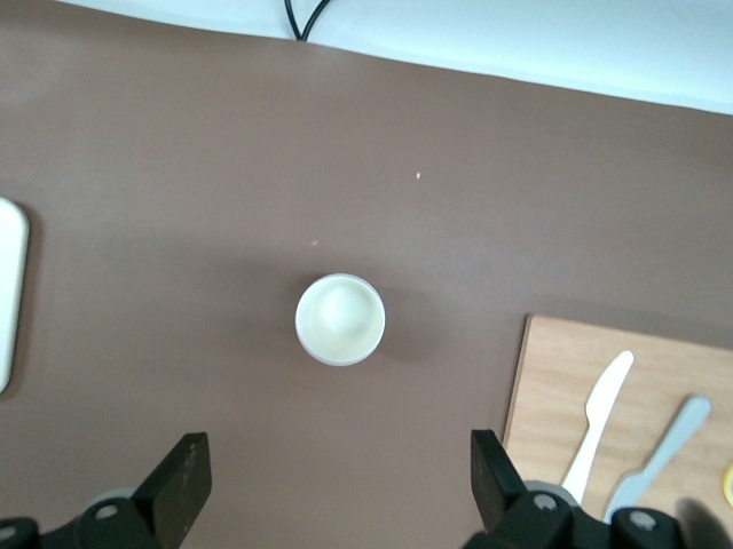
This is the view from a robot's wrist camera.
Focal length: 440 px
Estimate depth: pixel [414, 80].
45.5 cm.
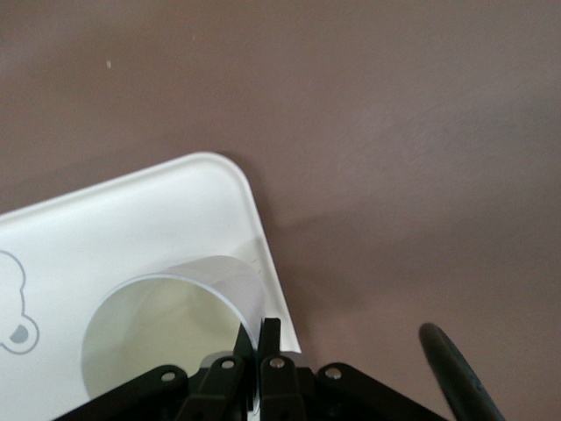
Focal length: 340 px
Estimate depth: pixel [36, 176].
25.0 cm.
